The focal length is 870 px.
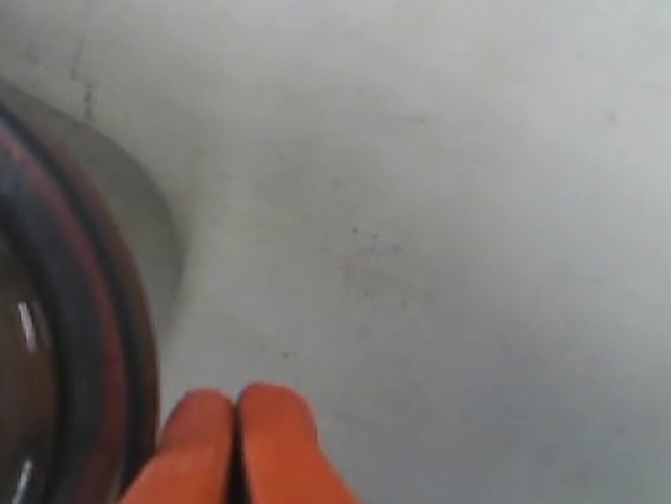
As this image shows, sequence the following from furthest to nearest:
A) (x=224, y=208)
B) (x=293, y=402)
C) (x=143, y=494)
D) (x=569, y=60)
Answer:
(x=224, y=208) → (x=569, y=60) → (x=293, y=402) → (x=143, y=494)

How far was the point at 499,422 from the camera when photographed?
0.164m

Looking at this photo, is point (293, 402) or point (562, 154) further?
point (562, 154)

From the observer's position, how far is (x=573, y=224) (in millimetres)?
153

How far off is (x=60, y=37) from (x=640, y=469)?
134mm

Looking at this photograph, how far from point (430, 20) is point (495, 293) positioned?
4.9cm

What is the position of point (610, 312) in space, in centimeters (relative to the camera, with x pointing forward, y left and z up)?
(15.4, -4.6, -1.0)

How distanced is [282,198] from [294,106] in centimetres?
1.8

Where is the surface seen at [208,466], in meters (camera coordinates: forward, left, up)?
(0.093, 0.014, -0.023)

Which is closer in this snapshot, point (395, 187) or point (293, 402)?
point (293, 402)

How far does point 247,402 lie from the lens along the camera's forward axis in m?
0.110

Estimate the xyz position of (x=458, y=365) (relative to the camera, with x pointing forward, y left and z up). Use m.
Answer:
(0.163, -0.022, -0.021)

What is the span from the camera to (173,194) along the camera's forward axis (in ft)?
0.557

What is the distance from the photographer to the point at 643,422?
0.515ft

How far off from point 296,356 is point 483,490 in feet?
0.138

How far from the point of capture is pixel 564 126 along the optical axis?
0.490 ft

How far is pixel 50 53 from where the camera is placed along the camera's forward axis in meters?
0.170

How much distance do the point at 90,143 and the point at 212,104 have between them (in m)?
0.028

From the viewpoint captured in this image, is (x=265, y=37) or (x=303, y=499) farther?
(x=265, y=37)

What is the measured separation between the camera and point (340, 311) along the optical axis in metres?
0.167

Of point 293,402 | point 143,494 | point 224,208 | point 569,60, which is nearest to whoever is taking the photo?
point 143,494

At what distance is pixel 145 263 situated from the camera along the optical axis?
0.175 m

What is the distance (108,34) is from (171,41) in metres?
0.014
